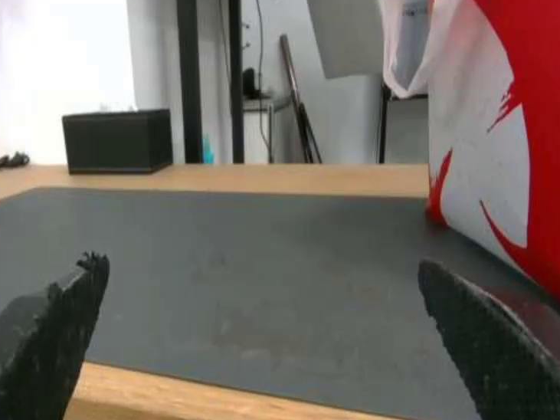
The depth of the black tissue box is 0.789 metres.
Between the bag at <508, 67> and the black tissue box at <104, 142>, the distance is 0.713 metres.
The estimate for the length of the black tissue box is 0.226 metres.
